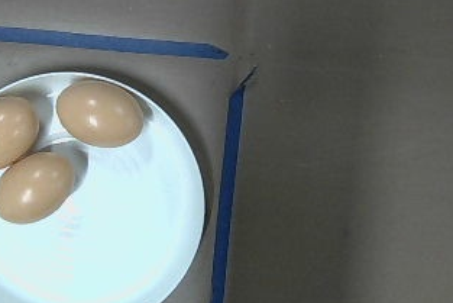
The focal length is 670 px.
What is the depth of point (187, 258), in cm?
46.5
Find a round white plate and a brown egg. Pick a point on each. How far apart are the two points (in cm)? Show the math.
Round white plate: at (104, 260), depth: about 47.6 cm
Brown egg: at (36, 184), depth: about 43.1 cm
Difference in the image plane: about 7.0 cm
Depth difference = 47.6 - 43.1 = 4.5 cm
Total distance = sqrt(difference in the image plane^2 + depth difference^2) = sqrt(7.0^2 + 4.5^2) = 8.3 cm
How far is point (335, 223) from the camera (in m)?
0.474
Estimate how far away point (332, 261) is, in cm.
47.8
